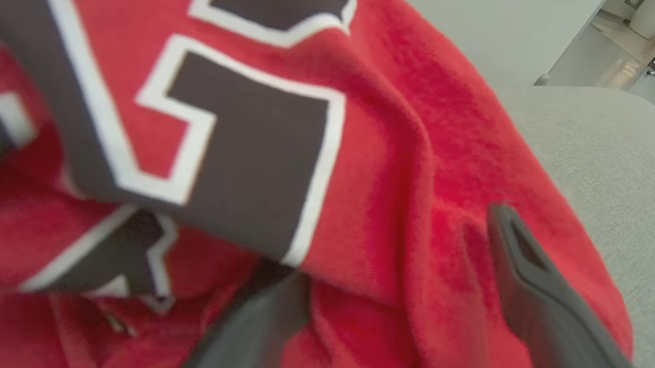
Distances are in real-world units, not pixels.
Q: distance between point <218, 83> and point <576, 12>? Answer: around 104.5 cm
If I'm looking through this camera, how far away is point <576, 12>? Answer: around 85.5 cm
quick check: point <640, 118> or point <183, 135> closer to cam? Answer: point <183, 135>
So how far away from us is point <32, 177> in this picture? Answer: around 7.1 cm
